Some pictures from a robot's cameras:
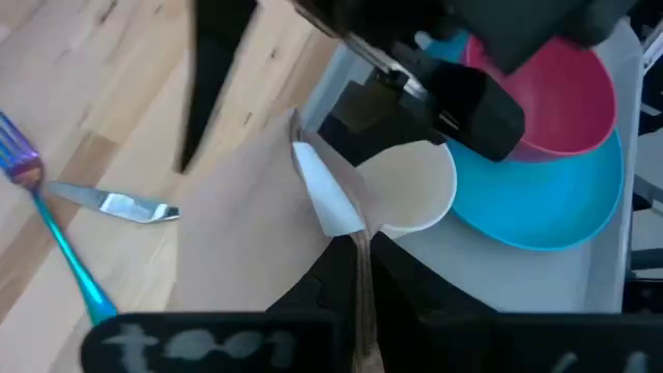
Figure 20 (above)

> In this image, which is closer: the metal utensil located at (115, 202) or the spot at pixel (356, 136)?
It looks like the spot at pixel (356, 136) is nearer.
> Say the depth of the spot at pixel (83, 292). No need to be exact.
246 mm.
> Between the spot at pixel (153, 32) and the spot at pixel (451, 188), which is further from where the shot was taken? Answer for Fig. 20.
My answer is the spot at pixel (153, 32).
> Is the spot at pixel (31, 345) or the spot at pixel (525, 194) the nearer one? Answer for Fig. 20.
the spot at pixel (31, 345)
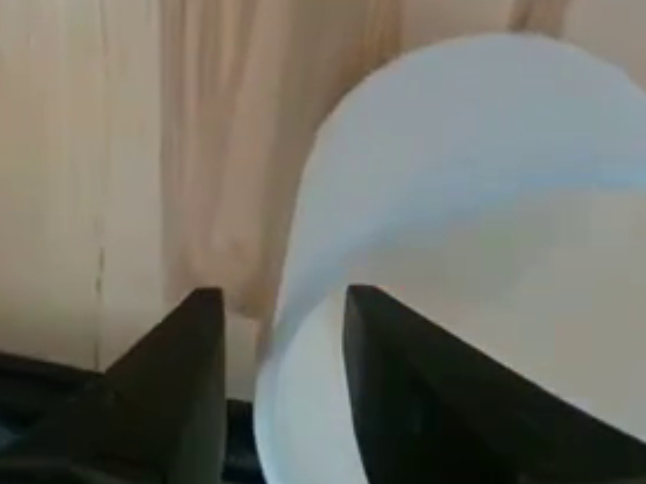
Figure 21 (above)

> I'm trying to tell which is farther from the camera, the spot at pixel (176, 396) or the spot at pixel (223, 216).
The spot at pixel (223, 216) is deeper.
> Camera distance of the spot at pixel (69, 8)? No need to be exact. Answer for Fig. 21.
The spot at pixel (69, 8) sits about 176 mm away.
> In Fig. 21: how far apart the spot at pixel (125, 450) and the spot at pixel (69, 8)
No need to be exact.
approx 144 mm
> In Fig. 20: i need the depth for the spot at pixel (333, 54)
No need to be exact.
Roughly 353 mm.
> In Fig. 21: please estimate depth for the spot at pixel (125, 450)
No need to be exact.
61 mm, roughly.
